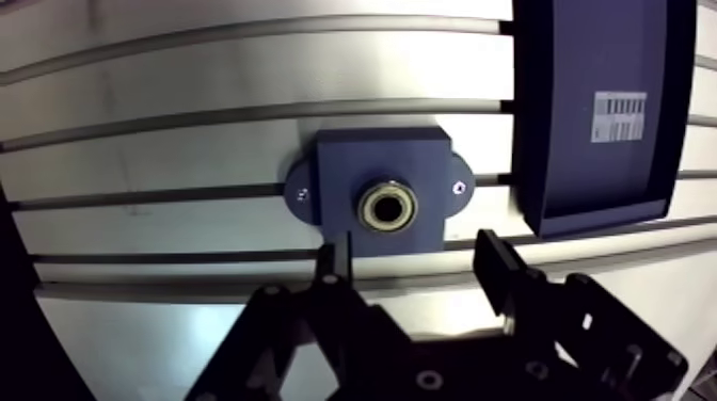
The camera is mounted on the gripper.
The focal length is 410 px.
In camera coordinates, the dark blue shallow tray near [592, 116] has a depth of 23.2 centimeters.
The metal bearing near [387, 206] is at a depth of 23.4 centimeters.
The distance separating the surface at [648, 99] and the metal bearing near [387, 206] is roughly 20.7 centimeters.
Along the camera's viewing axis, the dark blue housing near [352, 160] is 22.2 centimeters out.
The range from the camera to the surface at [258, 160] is 24.6 centimeters.
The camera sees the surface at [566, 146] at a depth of 24.2 centimeters.
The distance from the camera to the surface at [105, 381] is 32.4 centimeters.
